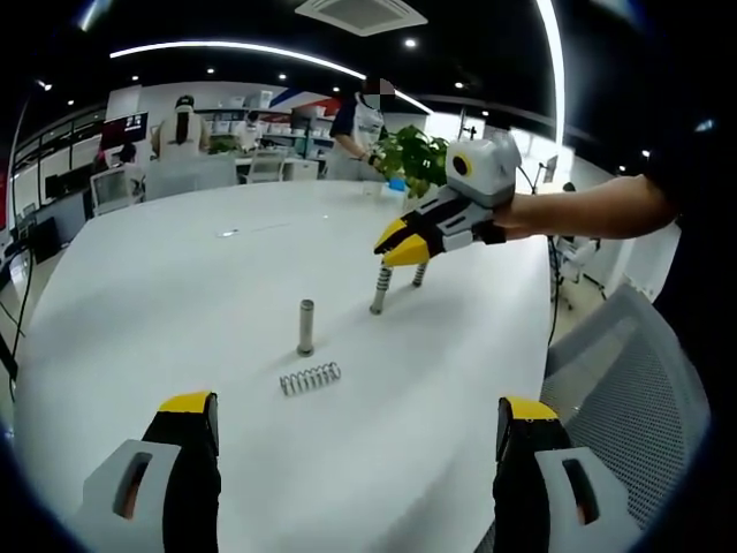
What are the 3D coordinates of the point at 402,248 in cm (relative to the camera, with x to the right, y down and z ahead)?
(3.8, -3.8, 24.5)

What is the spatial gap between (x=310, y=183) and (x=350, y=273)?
929mm

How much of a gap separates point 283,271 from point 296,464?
0.895 ft

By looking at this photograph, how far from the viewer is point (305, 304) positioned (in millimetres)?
195

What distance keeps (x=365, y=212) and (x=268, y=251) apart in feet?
1.345

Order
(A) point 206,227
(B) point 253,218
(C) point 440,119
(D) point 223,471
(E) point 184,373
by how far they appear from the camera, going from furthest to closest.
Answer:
(C) point 440,119 → (B) point 253,218 → (A) point 206,227 → (E) point 184,373 → (D) point 223,471

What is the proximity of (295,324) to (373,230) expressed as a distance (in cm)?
38.1

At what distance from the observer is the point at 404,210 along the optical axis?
2.829 ft

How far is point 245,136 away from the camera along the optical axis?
9.450ft

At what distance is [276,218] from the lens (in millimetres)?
567

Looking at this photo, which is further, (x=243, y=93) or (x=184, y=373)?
(x=243, y=93)

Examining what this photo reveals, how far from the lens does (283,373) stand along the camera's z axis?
7.74 inches

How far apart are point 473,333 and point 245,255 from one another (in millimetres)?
370

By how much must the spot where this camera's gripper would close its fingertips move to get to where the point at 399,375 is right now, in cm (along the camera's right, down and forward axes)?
(2.8, 2.6, 10.3)

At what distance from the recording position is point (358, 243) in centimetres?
49.3

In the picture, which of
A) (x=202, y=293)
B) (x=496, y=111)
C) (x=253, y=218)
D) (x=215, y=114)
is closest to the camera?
(x=202, y=293)

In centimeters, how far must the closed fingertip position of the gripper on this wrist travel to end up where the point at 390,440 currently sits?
7.4

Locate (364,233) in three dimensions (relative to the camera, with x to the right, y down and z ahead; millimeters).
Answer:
(-2, -122, 556)

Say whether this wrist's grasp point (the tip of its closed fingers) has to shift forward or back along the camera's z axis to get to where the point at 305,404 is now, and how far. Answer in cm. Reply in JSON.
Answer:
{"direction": "forward", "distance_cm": 5.8}

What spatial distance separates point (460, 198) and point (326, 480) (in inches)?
11.93

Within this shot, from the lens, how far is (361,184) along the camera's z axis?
1330 mm

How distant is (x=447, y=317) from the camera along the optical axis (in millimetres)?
314

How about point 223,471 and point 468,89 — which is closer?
point 223,471

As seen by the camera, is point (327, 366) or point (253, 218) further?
point (253, 218)

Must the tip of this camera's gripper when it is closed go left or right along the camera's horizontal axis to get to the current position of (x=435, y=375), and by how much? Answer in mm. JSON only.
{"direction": "right", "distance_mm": 66}

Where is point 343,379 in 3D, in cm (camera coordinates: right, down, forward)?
(-1.9, 8.3, 20.4)

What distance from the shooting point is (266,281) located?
0.317 meters
